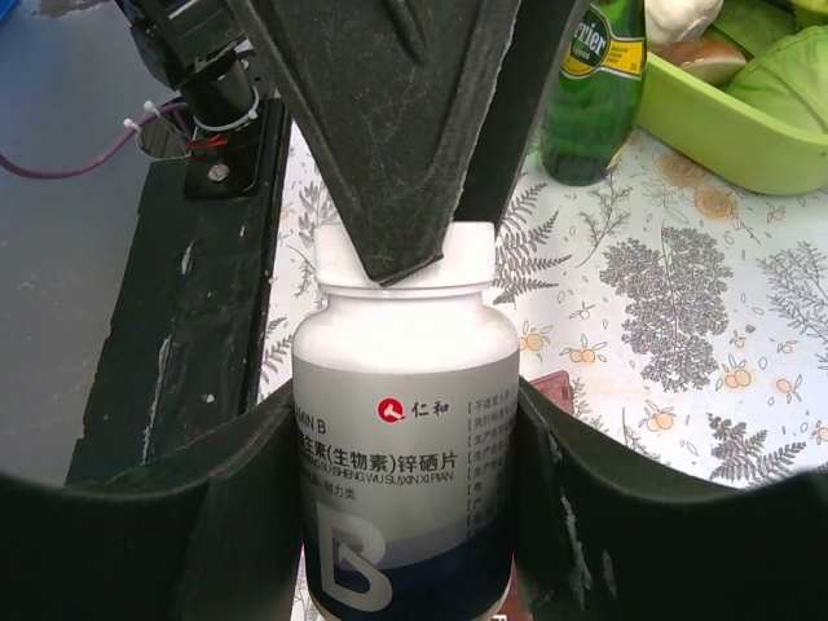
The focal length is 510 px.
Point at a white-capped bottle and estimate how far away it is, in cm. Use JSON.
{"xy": [406, 365], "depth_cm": 9.2}
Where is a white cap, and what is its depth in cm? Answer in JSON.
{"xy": [467, 264], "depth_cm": 9.7}
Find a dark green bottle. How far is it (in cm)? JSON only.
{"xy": [590, 113], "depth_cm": 34.7}
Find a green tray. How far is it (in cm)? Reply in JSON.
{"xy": [766, 155], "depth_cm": 33.6}
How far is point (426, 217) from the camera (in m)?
0.086
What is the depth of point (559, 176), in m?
0.407
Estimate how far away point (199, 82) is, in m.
0.430
